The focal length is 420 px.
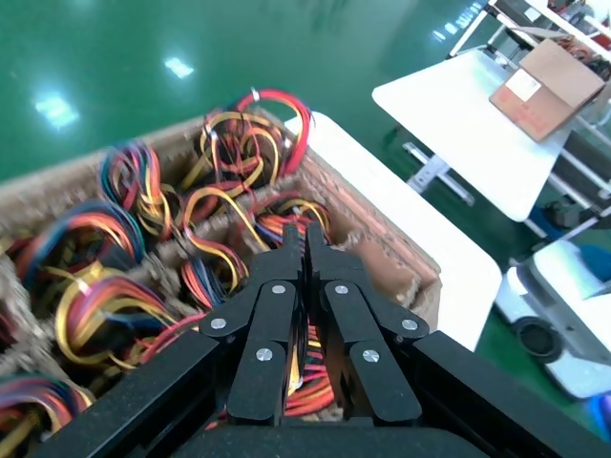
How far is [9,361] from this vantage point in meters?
0.21

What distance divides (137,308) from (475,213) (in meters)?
2.39

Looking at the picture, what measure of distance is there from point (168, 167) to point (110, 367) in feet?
0.58

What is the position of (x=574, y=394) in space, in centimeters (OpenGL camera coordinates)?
(112.7, -69.8, -179.3)

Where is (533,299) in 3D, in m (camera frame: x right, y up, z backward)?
(0.964, -0.299, -1.812)

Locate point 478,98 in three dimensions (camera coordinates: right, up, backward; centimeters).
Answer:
(70.8, 53.6, -175.0)

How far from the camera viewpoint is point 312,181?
42.5 centimetres

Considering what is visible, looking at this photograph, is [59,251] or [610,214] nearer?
[59,251]

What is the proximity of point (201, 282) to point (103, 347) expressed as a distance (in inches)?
3.05

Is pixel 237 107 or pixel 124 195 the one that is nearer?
pixel 124 195

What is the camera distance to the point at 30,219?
26.8 cm

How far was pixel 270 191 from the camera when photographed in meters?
0.39

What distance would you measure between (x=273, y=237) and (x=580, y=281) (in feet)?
6.20

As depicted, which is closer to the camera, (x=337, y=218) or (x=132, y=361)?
(x=132, y=361)

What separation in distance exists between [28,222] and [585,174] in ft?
8.35

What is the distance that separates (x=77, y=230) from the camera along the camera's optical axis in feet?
0.90

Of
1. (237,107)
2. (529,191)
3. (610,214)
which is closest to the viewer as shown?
(237,107)

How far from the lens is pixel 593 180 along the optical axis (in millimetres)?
2195

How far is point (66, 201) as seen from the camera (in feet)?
0.93

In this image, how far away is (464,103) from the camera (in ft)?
5.37

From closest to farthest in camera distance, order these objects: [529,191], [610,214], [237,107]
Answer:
1. [237,107]
2. [529,191]
3. [610,214]

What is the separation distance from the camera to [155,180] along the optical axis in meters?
0.29

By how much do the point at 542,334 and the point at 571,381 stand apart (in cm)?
21.8
